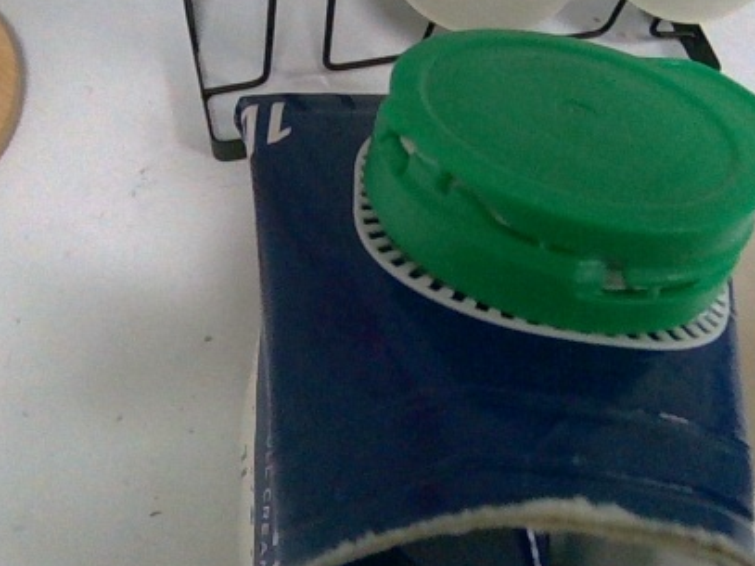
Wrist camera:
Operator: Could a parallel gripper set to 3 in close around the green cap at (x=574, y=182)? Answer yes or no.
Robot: Yes
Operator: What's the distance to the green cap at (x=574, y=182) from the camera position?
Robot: Depth: 88 mm.
